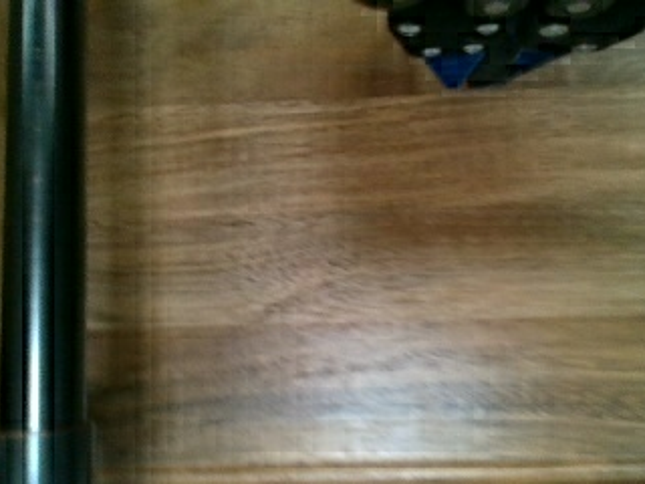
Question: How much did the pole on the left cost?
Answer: I can't tell its price from a photo.

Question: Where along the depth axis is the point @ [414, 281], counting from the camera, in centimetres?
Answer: Estimated at 22.8 centimeters.

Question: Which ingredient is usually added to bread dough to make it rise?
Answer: Yeast.

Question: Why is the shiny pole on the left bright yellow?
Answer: It isn't yellow; it's dark, nearly black.

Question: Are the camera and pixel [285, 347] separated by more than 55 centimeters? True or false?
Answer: False

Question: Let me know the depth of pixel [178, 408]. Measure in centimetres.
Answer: Its depth is about 23.2 centimeters.

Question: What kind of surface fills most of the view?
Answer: It is a brown surface with a wood grain.

